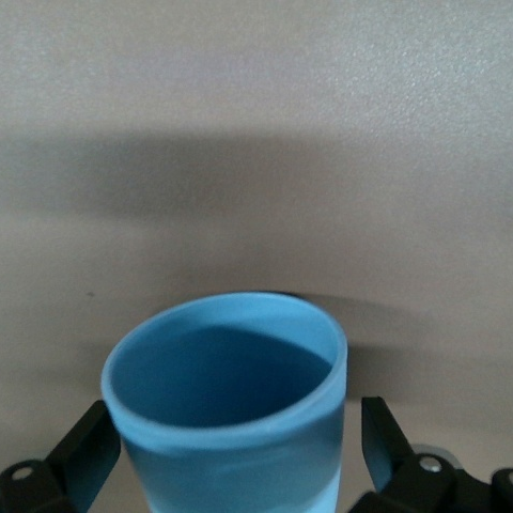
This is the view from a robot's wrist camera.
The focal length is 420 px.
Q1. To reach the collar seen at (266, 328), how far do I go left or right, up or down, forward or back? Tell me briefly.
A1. I can't see the collar here.

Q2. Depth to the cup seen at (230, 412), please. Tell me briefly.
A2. 178 millimeters or so.

